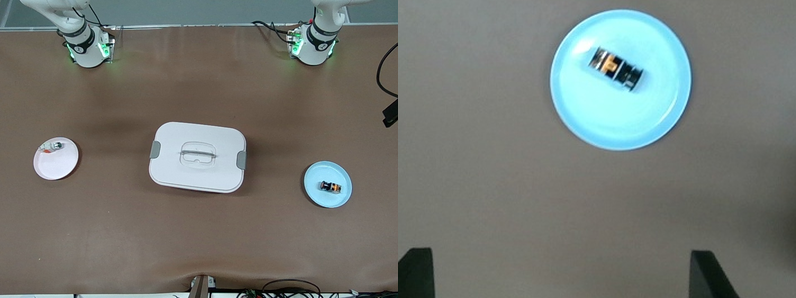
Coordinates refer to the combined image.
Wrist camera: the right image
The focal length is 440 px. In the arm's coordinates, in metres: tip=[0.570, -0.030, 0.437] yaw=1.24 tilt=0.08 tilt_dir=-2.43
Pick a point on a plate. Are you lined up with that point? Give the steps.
Plate: at (619, 123)
Where the gripper would land: (604, 139)
Offset right in the picture ≈ 0.022 m
Offset up in the picture ≈ 0.022 m
Picture right, in the arm's axes = (cos(yaw), sin(yaw)) = (cos(1.24), sin(1.24)) = (0.325, 0.946)
Picture up, in the arm's axes = (-sin(yaw), cos(yaw)) = (-0.946, 0.325)
Move = offset right · picture right + offset up · picture up = 0.022 · (0.325, 0.946) + 0.022 · (-0.946, 0.325) = (-0.014, 0.028) m
Goal = tip + move = (0.570, -0.030) + (-0.014, 0.028) = (0.556, -0.002) m
Length of the move = √((-0.014)² + 0.028²) = 0.031 m
Lined up (within 0.02 m)? 0.031 ≥ 0.02, so no
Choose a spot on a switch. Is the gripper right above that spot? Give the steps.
Switch: at (617, 68)
Where the gripper would land: (604, 139)
Offset right in the picture ≈ 0.020 m
Offset up in the picture ≈ 0.095 m
Picture right, in the arm's axes = (cos(yaw), sin(yaw)) = (cos(1.24), sin(1.24)) = (0.325, 0.946)
Picture up, in the arm's axes = (-sin(yaw), cos(yaw)) = (-0.946, 0.325)
Move = offset right · picture right + offset up · picture up = 0.020 · (0.325, 0.946) + 0.095 · (-0.946, 0.325) = (-0.083, 0.050) m
Goal = tip + move = (0.570, -0.030) + (-0.083, 0.050) = (0.487, 0.020) m
Length of the move = √((-0.083)² + 0.050²) = 0.097 m
Lined up (within 0.02 m)? 0.097 ≥ 0.02, so no
